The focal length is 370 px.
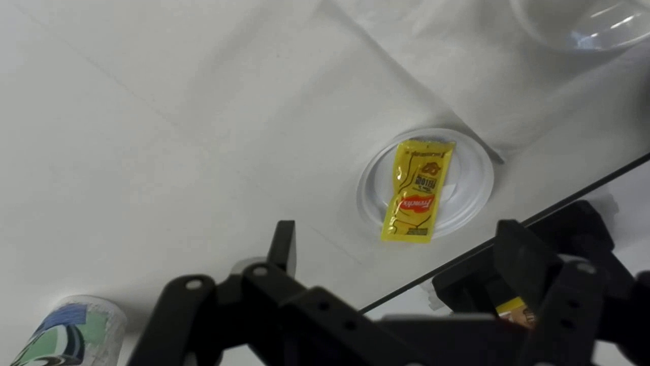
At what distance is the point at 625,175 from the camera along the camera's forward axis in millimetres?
272

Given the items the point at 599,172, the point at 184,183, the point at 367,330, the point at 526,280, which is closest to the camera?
the point at 367,330

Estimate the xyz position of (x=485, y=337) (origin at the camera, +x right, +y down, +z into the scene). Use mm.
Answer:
(38, 37, 89)

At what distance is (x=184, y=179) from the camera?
0.820 ft

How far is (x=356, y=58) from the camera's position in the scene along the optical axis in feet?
0.685

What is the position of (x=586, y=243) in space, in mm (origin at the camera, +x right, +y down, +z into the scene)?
(192, 44, 276)

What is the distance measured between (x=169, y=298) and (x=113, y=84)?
0.510 feet

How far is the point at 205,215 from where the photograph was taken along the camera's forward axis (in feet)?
0.889

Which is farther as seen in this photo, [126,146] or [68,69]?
[126,146]

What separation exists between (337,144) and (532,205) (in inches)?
6.53

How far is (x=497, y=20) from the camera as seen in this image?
0.200m

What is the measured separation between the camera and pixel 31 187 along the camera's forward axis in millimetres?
243

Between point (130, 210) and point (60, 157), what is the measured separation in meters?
0.054

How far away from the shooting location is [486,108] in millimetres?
234

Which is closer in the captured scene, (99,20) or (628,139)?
(99,20)

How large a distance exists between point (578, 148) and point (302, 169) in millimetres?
192

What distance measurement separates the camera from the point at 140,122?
222 mm
